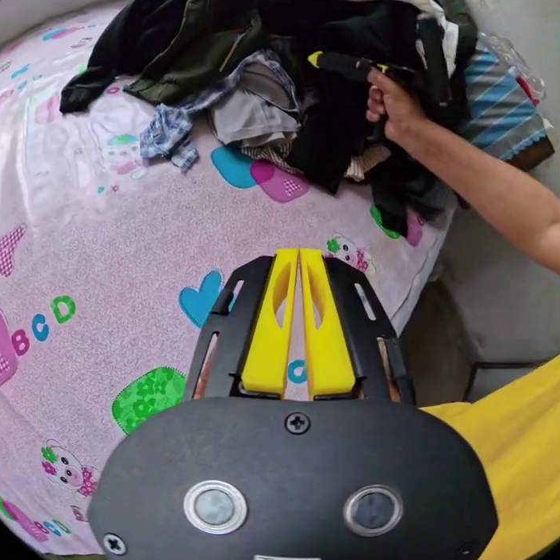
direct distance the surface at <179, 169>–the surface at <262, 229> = 204 mm.
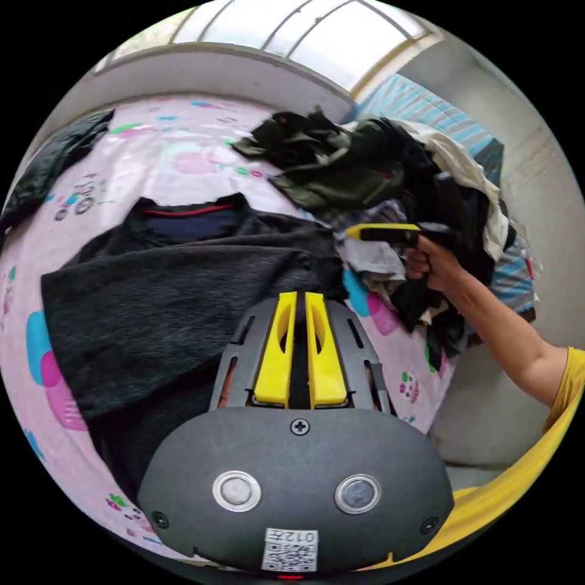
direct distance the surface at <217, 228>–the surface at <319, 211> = 269 mm.
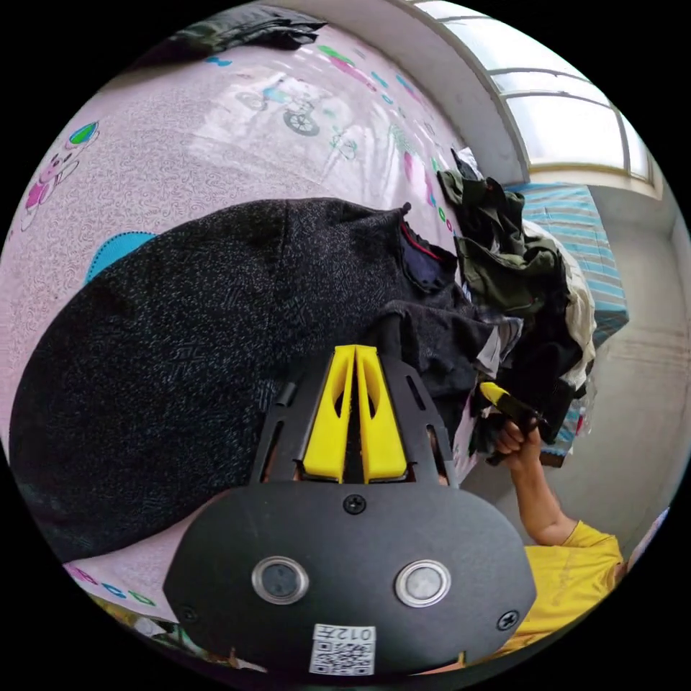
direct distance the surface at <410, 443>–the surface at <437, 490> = 22 mm.
